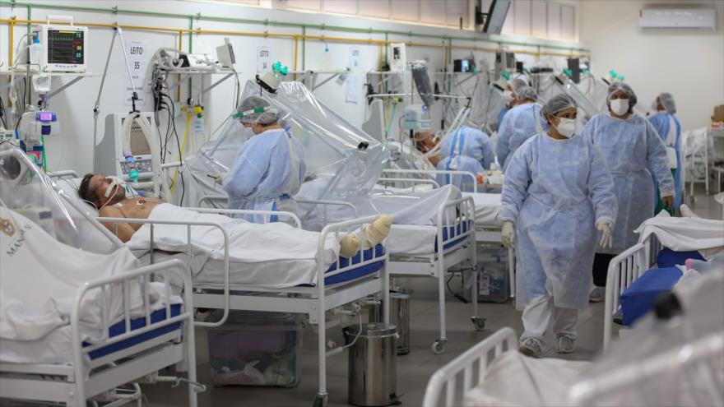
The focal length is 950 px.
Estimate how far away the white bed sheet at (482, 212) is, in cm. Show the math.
Edges: (462, 194), (500, 194)
Real span ≈ 29.1 cm
Span in the image = 500 − 462 = 38 px
Distance = focal length × real span ÷ span in the image = 950 × 29.1 ÷ 38 = 727.5 cm
